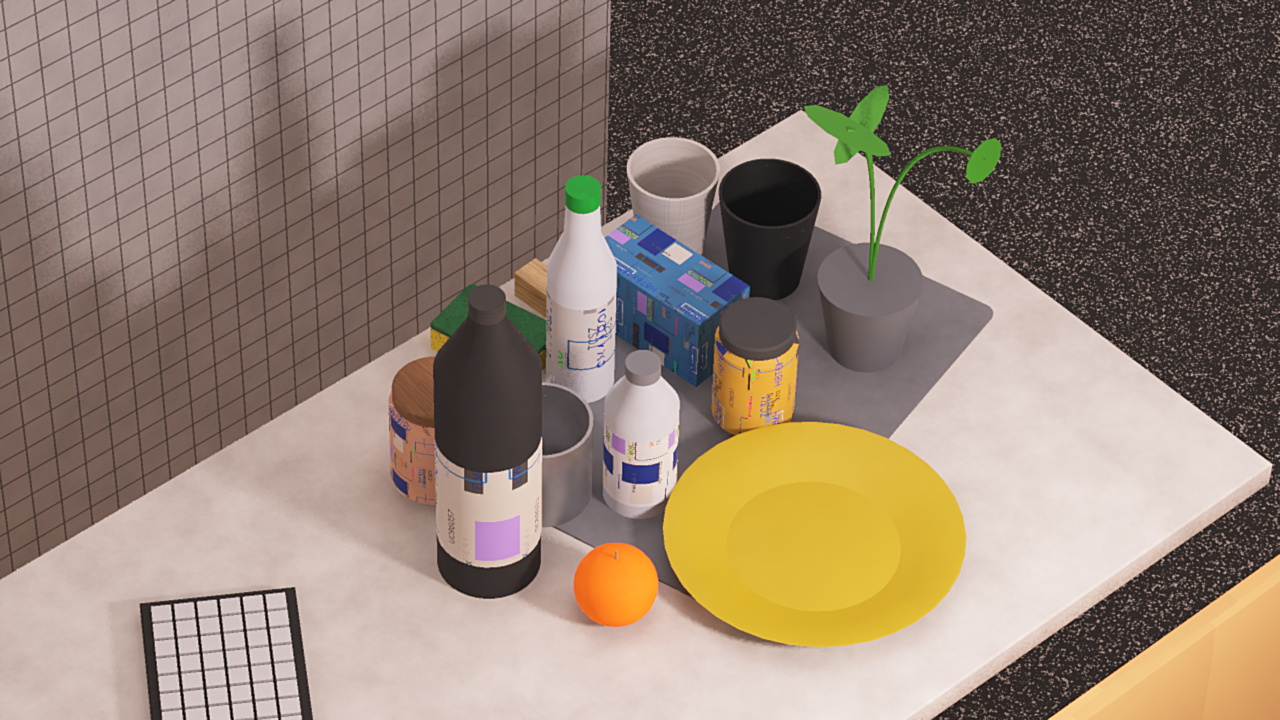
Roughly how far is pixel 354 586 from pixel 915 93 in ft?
6.066

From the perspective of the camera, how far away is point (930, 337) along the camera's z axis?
3595mm

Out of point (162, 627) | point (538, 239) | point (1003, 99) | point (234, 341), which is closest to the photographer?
point (162, 627)

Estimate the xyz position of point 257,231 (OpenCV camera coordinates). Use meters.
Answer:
(-0.364, -0.122, 3.824)

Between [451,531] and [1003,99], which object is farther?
[1003,99]

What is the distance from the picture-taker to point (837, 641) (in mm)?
3314

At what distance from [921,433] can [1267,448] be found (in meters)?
1.213

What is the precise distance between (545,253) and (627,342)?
60.8 cm

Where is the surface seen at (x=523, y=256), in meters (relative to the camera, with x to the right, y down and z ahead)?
(-0.120, -0.107, 4.152)

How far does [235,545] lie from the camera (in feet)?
11.171

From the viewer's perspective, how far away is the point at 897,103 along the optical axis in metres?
5.035

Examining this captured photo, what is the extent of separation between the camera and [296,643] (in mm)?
3312

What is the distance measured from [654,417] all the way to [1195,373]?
150.1 centimetres

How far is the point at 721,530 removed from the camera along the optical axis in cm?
341.8

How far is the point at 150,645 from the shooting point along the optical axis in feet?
10.849

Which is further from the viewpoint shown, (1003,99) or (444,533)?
(1003,99)

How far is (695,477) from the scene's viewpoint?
11.294 feet
